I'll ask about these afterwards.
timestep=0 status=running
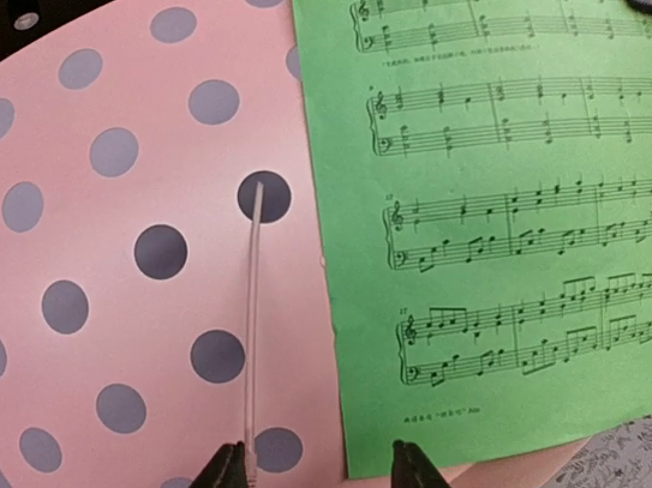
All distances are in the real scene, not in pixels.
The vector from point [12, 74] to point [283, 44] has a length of 12 centimeters.
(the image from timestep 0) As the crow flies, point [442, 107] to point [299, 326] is 10 centimeters.
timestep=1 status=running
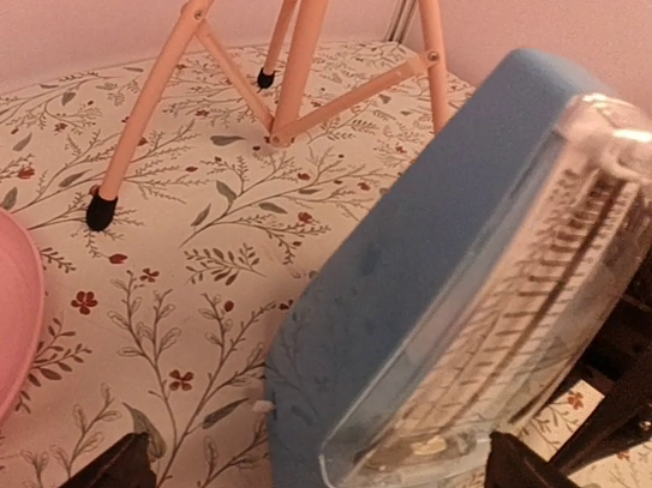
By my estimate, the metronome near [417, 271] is 10 centimeters from the camera.
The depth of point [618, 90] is 54 centimeters.
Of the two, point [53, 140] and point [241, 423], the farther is point [53, 140].
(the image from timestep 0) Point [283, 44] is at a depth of 16 centimeters.
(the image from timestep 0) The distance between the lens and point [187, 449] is 13 centimeters.
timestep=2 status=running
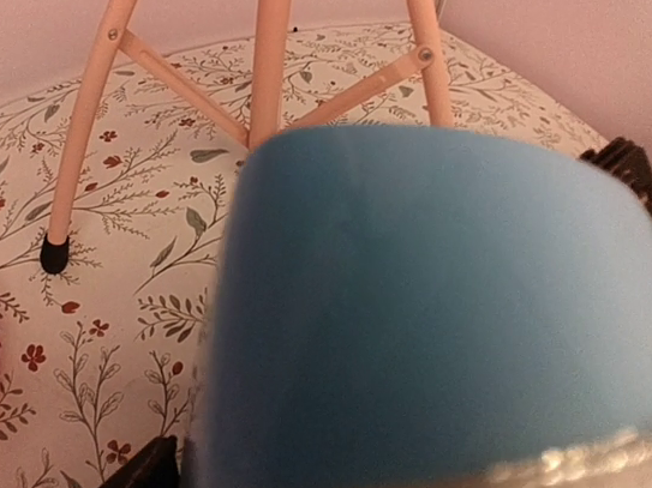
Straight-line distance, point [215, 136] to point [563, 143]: 42 centimeters.
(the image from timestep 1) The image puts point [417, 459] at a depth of 13 centimeters.
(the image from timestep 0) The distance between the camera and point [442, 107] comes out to 15 centimeters.
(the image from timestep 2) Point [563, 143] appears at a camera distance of 46 centimeters.
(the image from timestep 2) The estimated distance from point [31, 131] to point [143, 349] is 27 centimeters.
